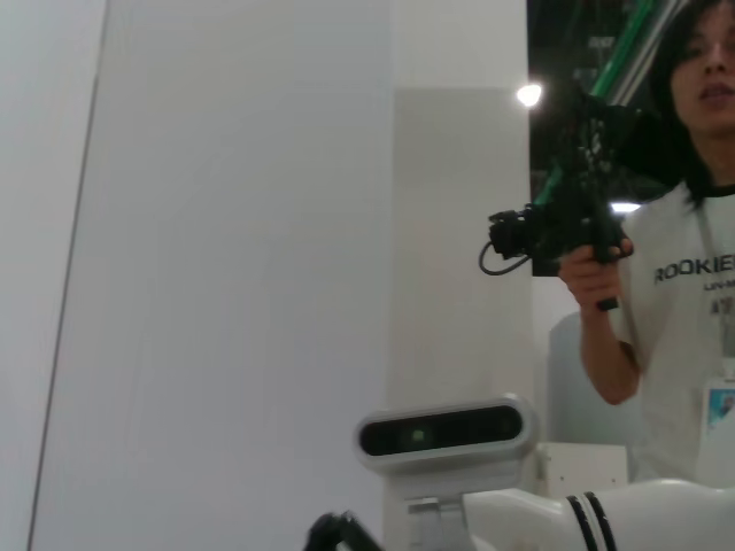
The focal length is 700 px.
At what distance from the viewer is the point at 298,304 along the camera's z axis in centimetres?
80.1

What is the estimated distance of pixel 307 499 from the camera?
73.5 cm

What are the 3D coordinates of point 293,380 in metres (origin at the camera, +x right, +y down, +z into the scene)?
(-0.073, 0.113, 0.773)

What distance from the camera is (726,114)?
0.980 m

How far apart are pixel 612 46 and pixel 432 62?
7.411ft

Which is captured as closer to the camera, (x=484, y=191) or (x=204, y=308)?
(x=204, y=308)

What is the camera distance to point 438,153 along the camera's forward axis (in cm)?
188.3

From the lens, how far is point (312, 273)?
813 millimetres

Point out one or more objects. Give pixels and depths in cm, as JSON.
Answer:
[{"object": "person", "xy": [678, 241], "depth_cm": 107.3}]

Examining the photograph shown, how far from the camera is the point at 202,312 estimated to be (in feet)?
2.614

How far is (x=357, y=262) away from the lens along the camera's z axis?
81.9 cm

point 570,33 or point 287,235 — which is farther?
point 570,33

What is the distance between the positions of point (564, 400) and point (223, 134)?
1.765 m

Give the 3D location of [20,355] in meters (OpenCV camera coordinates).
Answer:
(-0.344, 0.078, 0.717)

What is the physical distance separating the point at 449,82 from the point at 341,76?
1.115m

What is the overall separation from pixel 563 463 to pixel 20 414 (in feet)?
4.201

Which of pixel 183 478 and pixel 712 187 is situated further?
pixel 712 187

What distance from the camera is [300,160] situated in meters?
0.860
